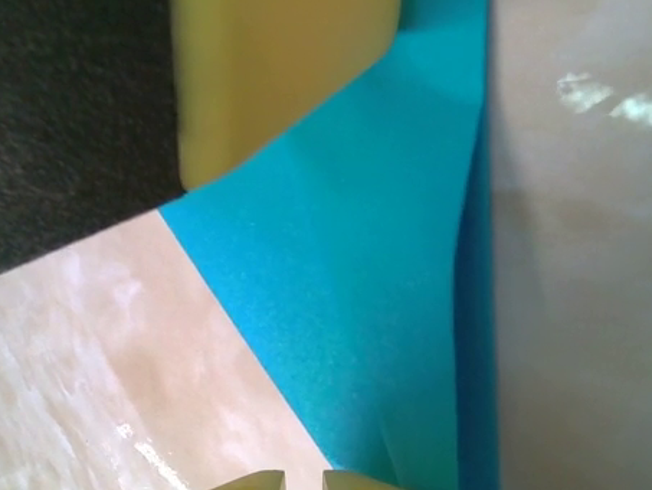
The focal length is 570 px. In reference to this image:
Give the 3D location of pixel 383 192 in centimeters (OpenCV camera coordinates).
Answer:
(0.8, -0.8, 8.5)

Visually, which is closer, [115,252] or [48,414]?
[115,252]

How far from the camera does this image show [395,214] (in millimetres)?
84

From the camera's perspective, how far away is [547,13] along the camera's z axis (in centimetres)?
6.9

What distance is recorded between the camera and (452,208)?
0.260ft

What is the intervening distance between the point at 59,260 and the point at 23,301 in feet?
0.124

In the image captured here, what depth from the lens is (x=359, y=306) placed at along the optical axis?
0.092 m

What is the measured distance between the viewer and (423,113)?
7.9 centimetres

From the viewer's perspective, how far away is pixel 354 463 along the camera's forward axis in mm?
98

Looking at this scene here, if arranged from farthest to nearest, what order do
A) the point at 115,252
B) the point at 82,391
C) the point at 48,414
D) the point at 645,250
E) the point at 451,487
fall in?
the point at 48,414
the point at 82,391
the point at 115,252
the point at 451,487
the point at 645,250

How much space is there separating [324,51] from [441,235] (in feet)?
0.104

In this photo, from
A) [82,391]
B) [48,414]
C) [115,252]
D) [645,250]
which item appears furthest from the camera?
[48,414]

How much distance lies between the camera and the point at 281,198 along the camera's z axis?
3.79 inches

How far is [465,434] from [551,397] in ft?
0.048

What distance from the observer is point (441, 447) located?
0.086 metres

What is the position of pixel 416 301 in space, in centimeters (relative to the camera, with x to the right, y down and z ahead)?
(1.3, 0.9, 8.5)

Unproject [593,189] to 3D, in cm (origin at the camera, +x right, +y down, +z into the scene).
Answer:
(3.1, -0.6, 6.8)

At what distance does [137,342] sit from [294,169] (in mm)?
77

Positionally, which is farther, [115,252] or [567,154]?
[115,252]

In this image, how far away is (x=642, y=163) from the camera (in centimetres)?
6.5

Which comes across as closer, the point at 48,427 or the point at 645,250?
the point at 645,250

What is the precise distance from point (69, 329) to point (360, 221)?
121mm
